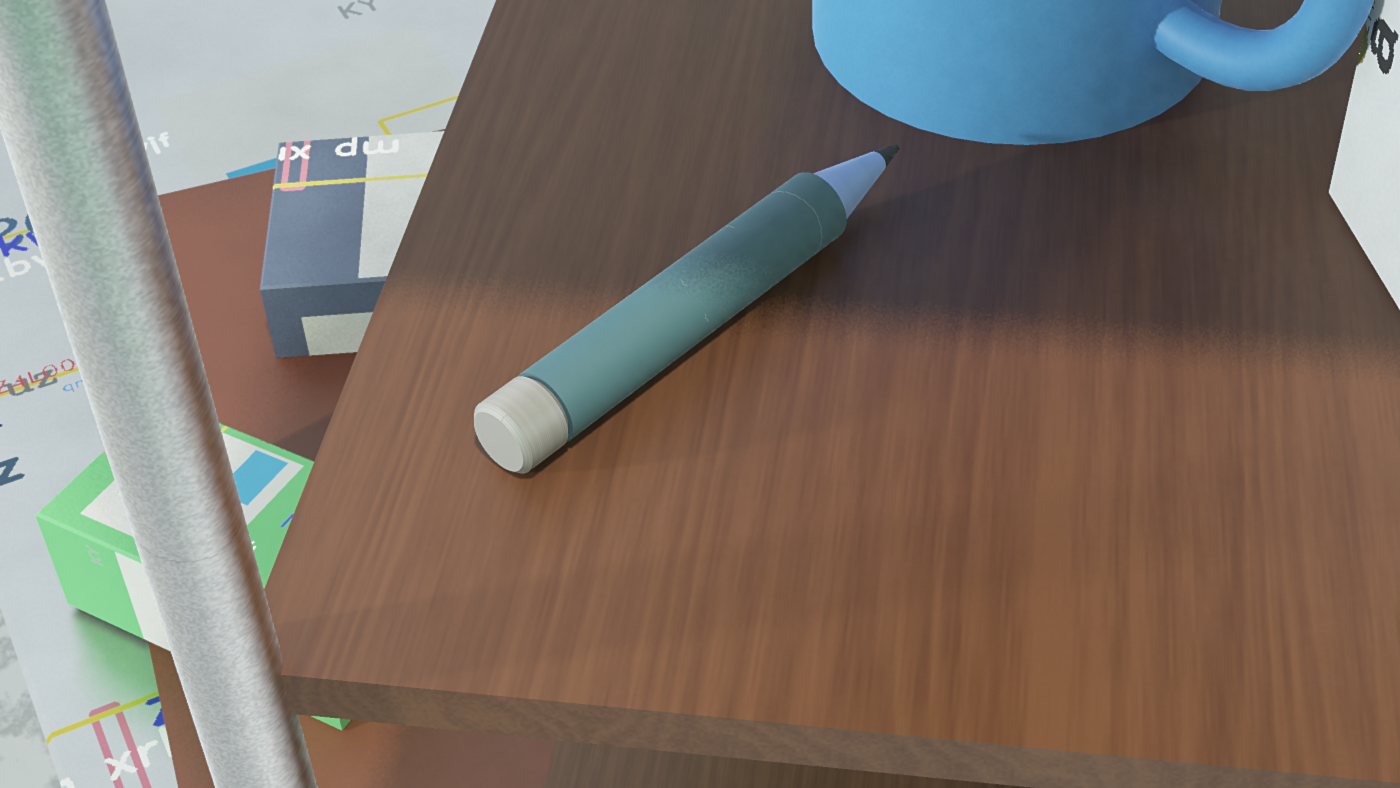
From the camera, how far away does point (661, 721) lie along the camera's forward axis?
278 millimetres

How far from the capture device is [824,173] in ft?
1.12

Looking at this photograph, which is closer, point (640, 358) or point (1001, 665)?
point (1001, 665)

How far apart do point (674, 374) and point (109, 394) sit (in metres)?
0.11

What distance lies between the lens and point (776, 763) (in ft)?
1.69

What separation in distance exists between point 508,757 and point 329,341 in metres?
0.17

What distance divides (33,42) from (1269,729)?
0.568ft

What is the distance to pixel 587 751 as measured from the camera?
1.703ft

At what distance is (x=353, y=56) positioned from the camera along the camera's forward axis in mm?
763

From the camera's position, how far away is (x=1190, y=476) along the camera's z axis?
30.4 cm

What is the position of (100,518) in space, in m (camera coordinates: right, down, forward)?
(-0.157, 0.033, 0.544)

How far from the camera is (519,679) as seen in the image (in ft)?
0.92

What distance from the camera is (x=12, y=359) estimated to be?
2.127 feet

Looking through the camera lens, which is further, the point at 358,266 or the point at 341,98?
the point at 341,98

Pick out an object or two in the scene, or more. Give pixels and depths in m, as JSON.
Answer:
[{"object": "marker", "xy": [670, 314], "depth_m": 0.317}]

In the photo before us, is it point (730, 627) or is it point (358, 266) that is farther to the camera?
point (358, 266)

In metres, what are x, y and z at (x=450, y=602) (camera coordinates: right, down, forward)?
(-0.035, 0.029, 0.291)

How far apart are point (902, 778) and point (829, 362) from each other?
0.696 ft
